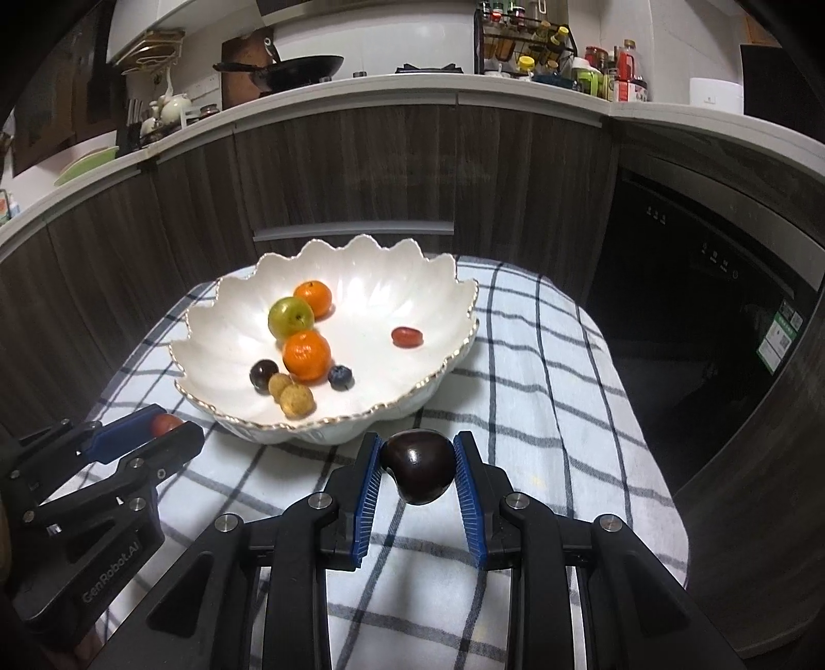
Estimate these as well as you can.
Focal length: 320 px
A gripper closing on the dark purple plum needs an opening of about 25 mm.
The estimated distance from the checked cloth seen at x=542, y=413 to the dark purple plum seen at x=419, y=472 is 162 mm.
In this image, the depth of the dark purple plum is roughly 105 mm.
